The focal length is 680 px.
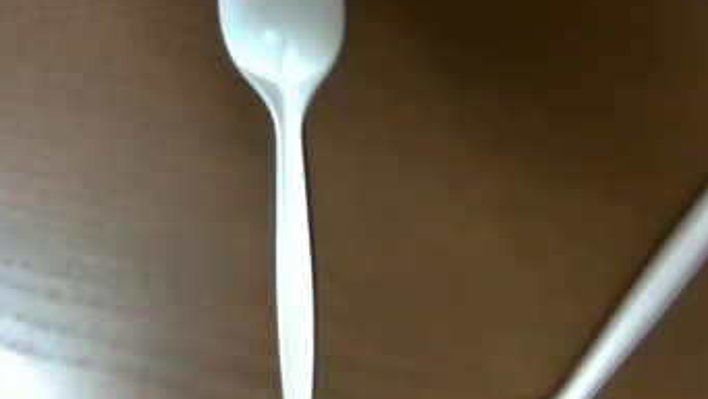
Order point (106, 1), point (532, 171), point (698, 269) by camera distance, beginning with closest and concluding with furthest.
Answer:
1. point (106, 1)
2. point (532, 171)
3. point (698, 269)

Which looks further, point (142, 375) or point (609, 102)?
point (609, 102)

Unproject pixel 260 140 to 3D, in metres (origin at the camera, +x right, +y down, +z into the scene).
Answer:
(-0.030, -0.018, 0.209)

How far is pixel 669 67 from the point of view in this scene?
0.24 meters

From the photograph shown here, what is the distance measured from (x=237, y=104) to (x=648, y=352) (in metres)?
0.17

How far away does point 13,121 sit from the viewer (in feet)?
0.62

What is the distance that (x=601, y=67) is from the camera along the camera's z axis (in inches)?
9.23

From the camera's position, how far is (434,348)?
0.776 feet

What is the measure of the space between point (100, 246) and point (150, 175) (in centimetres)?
2.7

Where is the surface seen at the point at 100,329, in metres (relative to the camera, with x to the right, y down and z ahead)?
(-0.081, 0.042, 0.205)

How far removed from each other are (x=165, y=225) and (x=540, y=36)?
13.3cm

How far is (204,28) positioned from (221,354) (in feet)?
0.34

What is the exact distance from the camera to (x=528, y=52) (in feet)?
0.74

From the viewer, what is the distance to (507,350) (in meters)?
0.24

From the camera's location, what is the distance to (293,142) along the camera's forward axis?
211mm

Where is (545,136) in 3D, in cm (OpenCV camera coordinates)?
(6.1, -2.0, 23.3)

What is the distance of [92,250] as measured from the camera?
20.1 centimetres

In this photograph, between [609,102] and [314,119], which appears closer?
[314,119]

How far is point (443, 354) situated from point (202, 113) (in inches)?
4.55

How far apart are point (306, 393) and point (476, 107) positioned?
11.0 centimetres

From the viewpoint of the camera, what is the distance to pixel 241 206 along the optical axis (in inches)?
8.30

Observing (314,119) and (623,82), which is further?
(623,82)

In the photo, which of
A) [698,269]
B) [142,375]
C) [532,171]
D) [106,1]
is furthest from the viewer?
[698,269]
